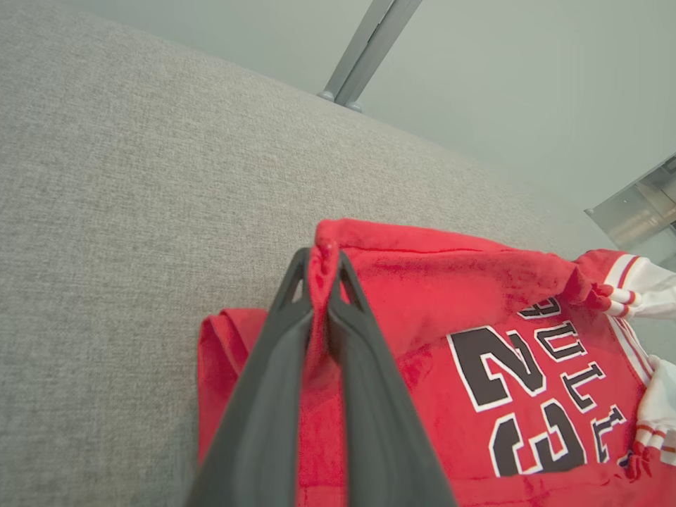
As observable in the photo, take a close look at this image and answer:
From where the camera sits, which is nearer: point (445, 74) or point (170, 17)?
point (170, 17)

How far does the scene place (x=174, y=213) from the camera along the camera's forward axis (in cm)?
15.4

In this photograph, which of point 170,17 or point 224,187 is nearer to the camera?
point 224,187

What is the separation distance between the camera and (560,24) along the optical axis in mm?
632

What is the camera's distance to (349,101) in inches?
26.06

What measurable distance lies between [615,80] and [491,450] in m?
0.921

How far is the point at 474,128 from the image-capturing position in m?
0.798

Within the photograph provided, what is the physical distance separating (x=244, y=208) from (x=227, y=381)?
90 millimetres

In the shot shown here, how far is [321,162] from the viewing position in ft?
0.793

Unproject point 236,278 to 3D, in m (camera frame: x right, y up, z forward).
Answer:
(-0.046, -0.011, 0.152)

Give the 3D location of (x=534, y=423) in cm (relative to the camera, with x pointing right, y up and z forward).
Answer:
(11.1, -9.6, 20.3)

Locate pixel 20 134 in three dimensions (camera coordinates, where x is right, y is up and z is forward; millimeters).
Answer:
(-141, 53, 134)

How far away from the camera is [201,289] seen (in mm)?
141

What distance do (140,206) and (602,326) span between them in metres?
0.368

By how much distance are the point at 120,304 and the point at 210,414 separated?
5.2 centimetres

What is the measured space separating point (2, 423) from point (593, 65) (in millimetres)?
988

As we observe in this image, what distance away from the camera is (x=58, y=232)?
0.122 metres

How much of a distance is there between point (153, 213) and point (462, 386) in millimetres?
178

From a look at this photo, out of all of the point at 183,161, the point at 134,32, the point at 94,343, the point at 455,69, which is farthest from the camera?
the point at 455,69

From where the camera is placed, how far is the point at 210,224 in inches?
6.33

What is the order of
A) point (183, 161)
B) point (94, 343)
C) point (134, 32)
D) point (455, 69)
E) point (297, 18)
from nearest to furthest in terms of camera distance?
point (94, 343) → point (183, 161) → point (134, 32) → point (297, 18) → point (455, 69)

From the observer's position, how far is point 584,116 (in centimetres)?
83.2

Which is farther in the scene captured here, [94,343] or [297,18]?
[297,18]
